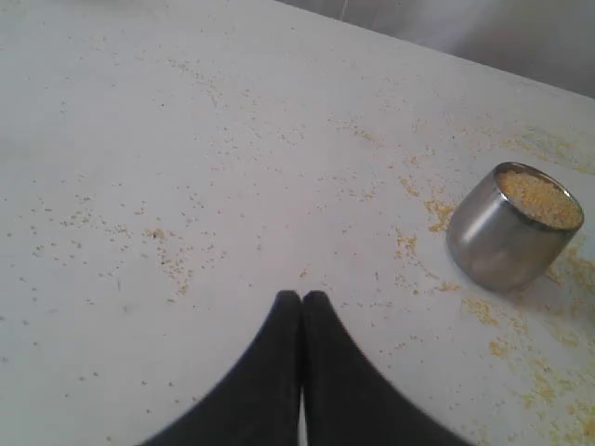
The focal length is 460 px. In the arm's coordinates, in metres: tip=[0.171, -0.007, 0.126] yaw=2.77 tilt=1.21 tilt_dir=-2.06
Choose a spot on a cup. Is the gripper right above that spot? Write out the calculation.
Cup: at (513, 237)
Going straight down, the gripper lands: below the picture
Error right in the picture ≈ 0.171 m
Error up in the picture ≈ 0.144 m
Picture right, in the arm's axes = (cos(yaw), sin(yaw)) = (cos(2.77), sin(2.77)) = (-0.932, 0.363)
Picture up, in the arm's axes = (-sin(yaw), cos(yaw)) = (-0.363, -0.932)
Move = error right × picture right + error up × picture up = 0.171 × (-0.932, 0.363) + 0.144 × (-0.363, -0.932) = (-0.212, -0.072) m
New position = tip + move = (0.171, -0.007) + (-0.212, -0.072) = (-0.041, -0.079) m
Length of the move = √((-0.212)² + (-0.072)²) = 0.224 m
Lined up (within 0.02 m)? 0.224 ≥ 0.02, so no
